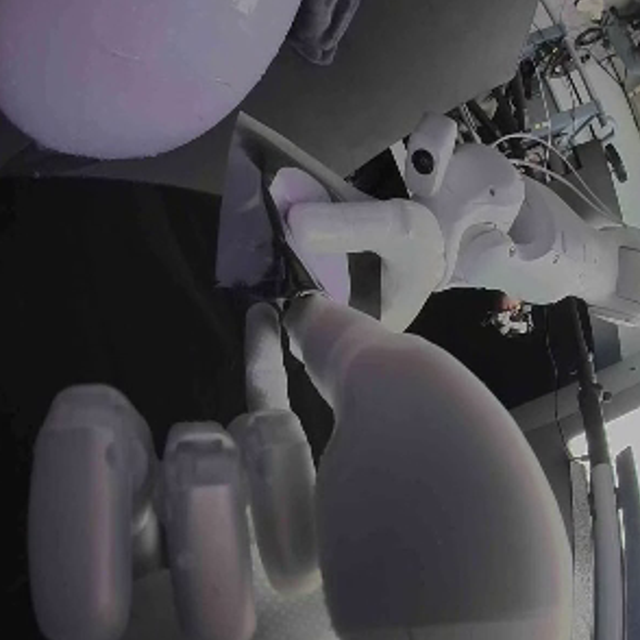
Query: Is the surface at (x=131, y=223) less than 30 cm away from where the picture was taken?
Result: No
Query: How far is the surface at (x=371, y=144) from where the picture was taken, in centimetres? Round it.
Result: Depth: 61 cm.
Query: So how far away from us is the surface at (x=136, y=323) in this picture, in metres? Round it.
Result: Estimated at 0.62 m.
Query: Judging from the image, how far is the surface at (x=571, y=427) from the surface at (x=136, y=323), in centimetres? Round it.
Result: The distance is about 287 cm.
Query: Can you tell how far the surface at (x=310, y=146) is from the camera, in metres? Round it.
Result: It's about 0.51 m away.
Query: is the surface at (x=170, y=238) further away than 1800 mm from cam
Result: No
